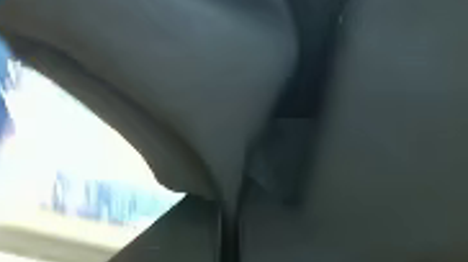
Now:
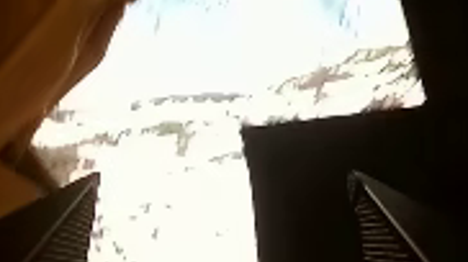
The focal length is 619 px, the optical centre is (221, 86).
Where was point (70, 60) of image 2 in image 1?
out of view
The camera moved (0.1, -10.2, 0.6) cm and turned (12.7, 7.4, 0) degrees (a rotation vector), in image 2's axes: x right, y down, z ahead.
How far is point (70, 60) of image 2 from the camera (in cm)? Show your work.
Match in image 1: out of view, so can't triangulate
Estimated depth ≈ 28.3 cm
